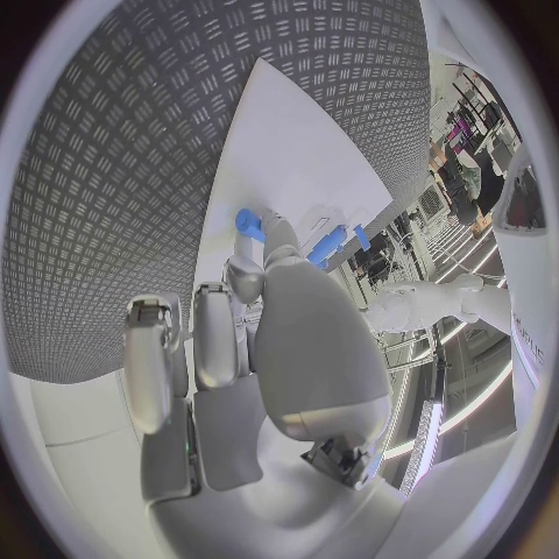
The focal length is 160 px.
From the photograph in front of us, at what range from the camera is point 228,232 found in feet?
0.418

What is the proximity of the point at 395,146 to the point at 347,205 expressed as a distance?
0.300ft

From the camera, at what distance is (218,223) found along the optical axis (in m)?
0.112

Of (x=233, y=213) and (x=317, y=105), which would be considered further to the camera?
(x=233, y=213)

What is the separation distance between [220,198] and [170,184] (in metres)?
0.034

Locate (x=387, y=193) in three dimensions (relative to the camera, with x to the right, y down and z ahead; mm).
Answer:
(219, -131, 240)

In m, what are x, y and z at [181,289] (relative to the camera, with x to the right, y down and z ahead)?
(-0.108, 0.010, 0.164)

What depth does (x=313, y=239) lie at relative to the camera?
0.199 metres

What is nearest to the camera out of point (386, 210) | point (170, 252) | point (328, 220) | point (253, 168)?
point (253, 168)

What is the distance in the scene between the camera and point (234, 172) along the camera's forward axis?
85 mm

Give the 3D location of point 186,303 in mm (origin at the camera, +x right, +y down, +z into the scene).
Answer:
(-122, 28, 200)

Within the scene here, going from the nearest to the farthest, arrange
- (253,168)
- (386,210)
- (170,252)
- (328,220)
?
(253,168) → (170,252) → (328,220) → (386,210)

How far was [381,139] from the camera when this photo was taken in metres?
0.110

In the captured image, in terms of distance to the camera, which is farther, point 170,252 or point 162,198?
point 170,252

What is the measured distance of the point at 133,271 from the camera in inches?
3.86

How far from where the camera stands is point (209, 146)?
0.065 metres

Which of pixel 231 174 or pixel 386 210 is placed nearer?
pixel 231 174

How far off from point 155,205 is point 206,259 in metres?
0.072

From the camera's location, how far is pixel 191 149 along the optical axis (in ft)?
0.202

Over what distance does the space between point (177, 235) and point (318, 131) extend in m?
0.115

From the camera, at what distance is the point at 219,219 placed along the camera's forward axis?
110mm
